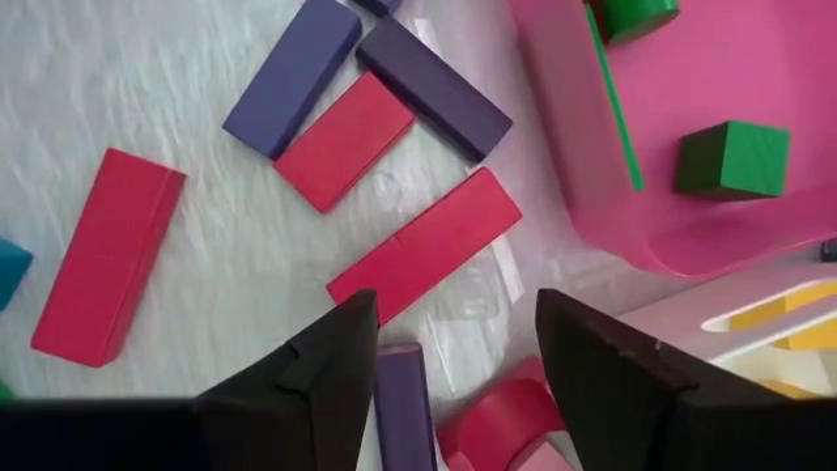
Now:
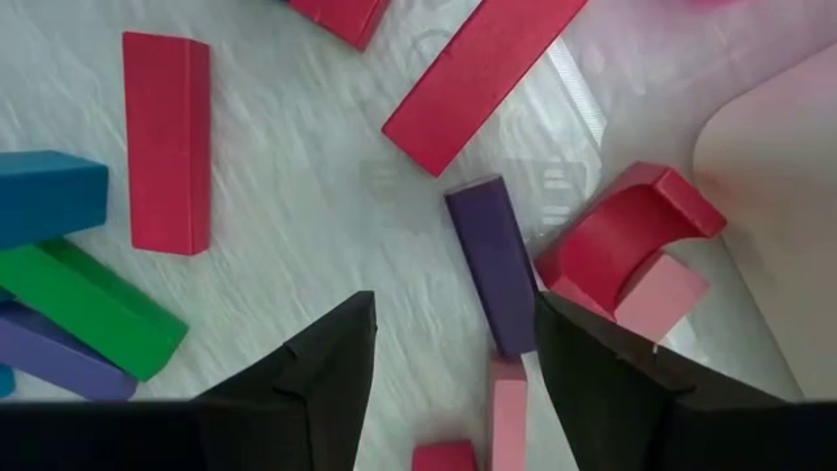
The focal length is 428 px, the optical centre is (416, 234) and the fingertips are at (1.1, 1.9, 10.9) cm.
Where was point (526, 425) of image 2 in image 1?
out of view
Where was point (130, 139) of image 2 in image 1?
[74, 238]
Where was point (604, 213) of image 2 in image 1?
[500, 397]
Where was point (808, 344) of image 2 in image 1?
out of view
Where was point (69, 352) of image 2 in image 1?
out of view
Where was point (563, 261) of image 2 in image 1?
[460, 435]
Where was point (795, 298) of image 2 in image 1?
out of view
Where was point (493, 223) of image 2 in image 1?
[407, 389]
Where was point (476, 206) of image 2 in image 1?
[396, 370]
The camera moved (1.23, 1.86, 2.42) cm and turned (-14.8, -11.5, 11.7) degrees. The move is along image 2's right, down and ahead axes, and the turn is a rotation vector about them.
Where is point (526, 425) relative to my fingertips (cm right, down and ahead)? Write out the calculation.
In image 1: out of view, so can't triangulate
Depth: about 18.1 cm
Right of the camera = (x - centre x) * depth / focal length = (526 - 416) * 18.1 / 428 = 4.7 cm
Down from the camera = (y - centre y) * depth / focal length = (425 - 234) * 18.1 / 428 = 8.1 cm
From the fingertips = (right, down, depth) - fingertips = (4.7, 8.1, 18.1) - (1.1, 1.9, 10.9) = (3.6, 6.2, 7.2) cm
Between the fingers? no
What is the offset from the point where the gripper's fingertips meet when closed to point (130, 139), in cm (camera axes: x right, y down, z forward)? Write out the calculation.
In image 1: (74, 238)
Lens distortion: small
Corrected for the turn = (74, 238) rotated by (14.8, 11.5, -11.7) degrees = (190, 187)
Shift in x = 190 - 130 = 60 px
Pixels from centre = 190 - 416 = -226 px
Depth = (focal length * move right - pixels from centre * move ahead) / shift = (428 * 1.23 - (-226) * 2.42) / 60 = (526.44 - (-546.92)) / 60 = 1073.36 / 60 = 17.9 cm
Right of the camera: about -12.2 cm
Down from the camera: about -4.0 cm
From the fingertips = (right, down, depth) - fingertips = (-12.2, -4.0, 17.9) - (1.1, 1.9, 10.9) = (-13.3, -5.9, 7.0) cm
Between the fingers? no
